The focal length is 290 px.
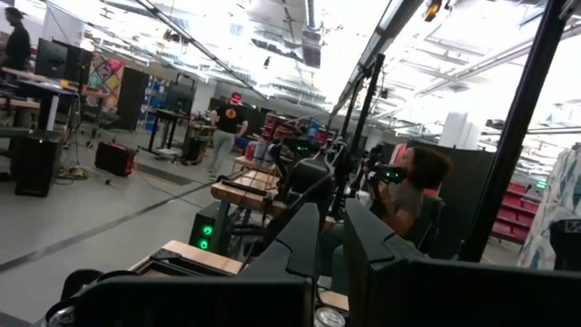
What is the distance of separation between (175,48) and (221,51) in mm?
814

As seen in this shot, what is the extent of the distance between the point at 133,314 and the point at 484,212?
2.486ft

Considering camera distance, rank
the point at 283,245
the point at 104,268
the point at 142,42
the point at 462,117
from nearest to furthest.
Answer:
the point at 283,245, the point at 104,268, the point at 462,117, the point at 142,42

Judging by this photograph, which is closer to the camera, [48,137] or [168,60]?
[48,137]

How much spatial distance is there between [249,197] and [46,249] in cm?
167.2

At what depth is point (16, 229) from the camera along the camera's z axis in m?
2.326

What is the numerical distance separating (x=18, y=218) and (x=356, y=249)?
338.0 centimetres

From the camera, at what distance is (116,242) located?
253.0 centimetres

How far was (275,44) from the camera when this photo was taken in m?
4.992

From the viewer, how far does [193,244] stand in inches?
86.25

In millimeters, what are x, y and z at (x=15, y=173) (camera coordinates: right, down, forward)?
(-2758, 80, 2904)

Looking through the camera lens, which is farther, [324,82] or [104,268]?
[324,82]

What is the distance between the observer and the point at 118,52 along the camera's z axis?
5012 millimetres

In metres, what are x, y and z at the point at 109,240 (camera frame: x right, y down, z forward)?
(-1.579, 0.641, 2.516)

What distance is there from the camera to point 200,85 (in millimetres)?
5403

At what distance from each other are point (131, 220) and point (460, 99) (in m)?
4.641

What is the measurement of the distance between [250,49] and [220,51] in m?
0.529

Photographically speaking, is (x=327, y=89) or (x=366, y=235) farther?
(x=327, y=89)

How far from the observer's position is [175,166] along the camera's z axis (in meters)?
5.418

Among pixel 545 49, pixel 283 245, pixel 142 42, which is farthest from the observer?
pixel 142 42

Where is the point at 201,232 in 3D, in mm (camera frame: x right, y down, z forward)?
(-677, 490, 2178)

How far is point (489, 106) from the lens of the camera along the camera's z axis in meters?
4.071

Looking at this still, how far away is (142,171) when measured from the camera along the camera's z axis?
4.692 m
